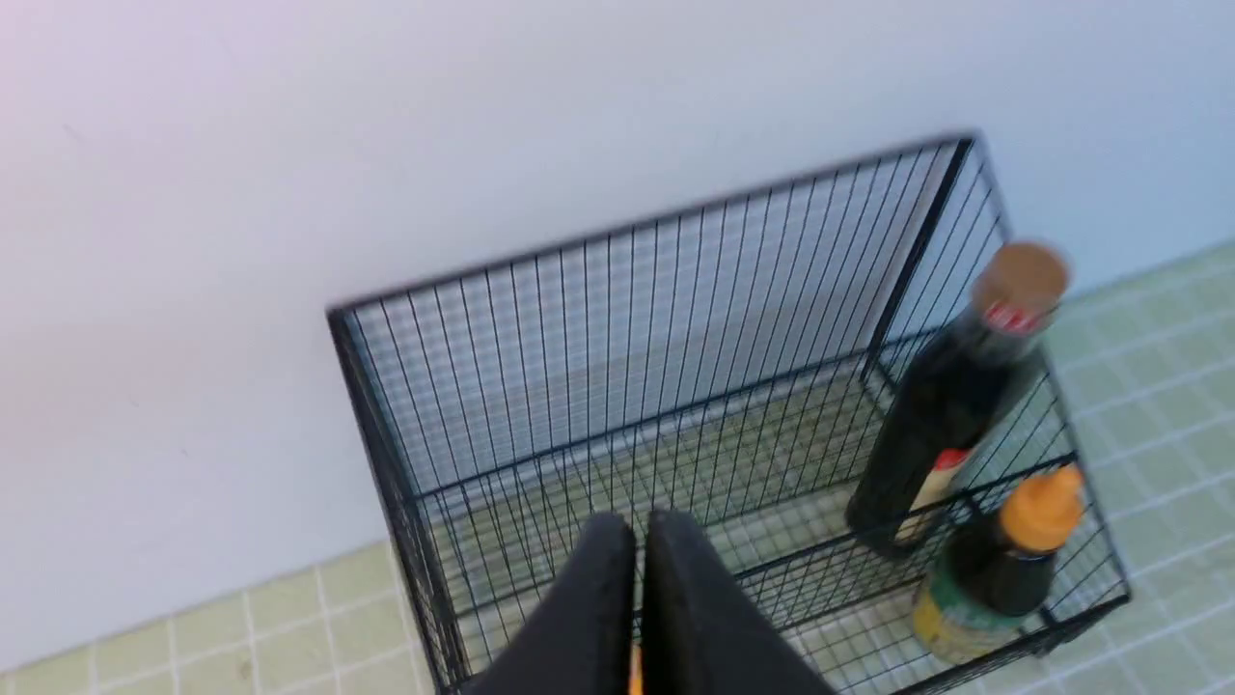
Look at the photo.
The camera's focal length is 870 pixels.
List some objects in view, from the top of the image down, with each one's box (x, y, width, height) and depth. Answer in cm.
- black wire rack: [330, 137, 800, 556], 61.4 cm
- dark bottle brown cap: [972, 242, 97, 91], 40.3 cm
- bottle with red cap: [846, 242, 222, 317], 43.7 cm
- bottle with orange cap: [913, 464, 171, 199], 46.4 cm

